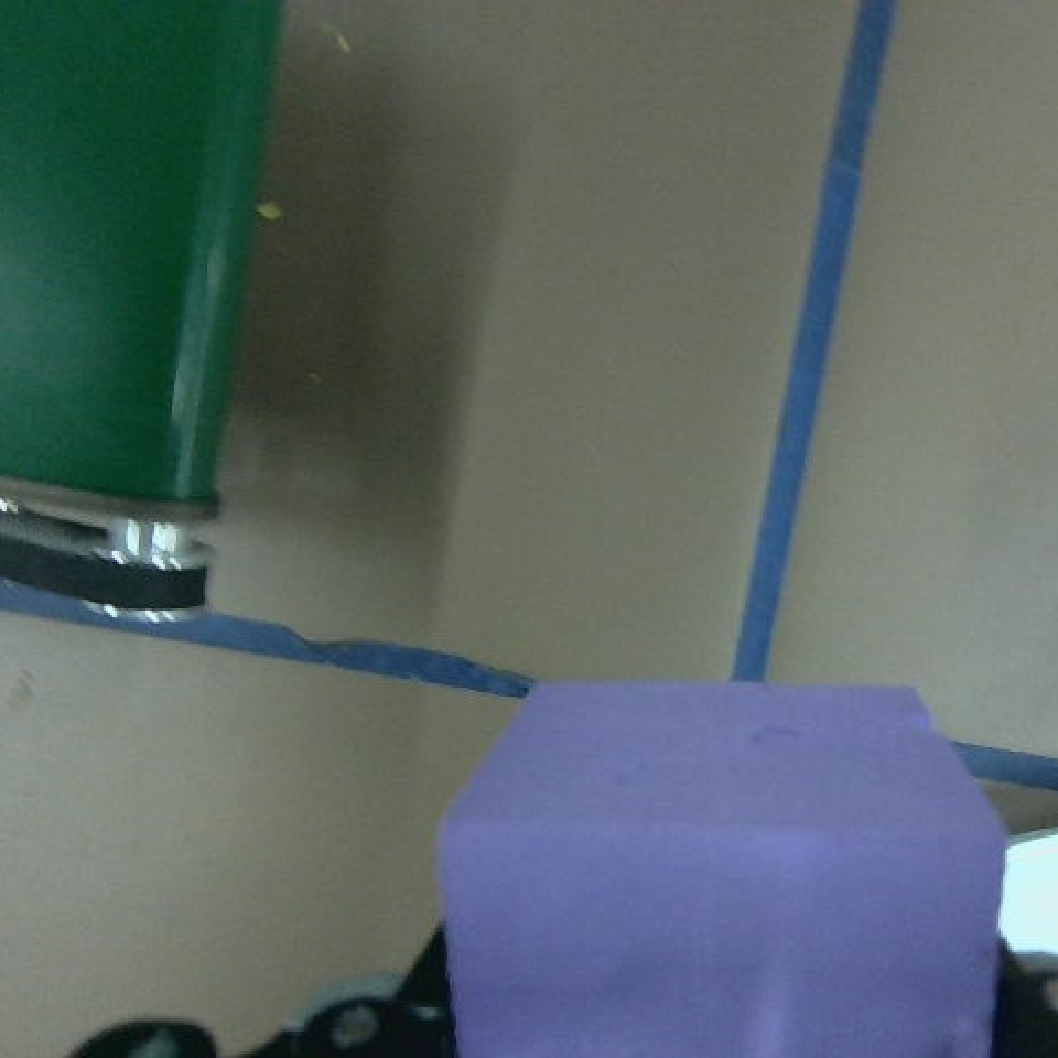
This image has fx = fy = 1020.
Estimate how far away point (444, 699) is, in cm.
30.4
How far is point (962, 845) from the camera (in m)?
0.112
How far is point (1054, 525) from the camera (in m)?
0.300
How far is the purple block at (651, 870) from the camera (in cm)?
11.5
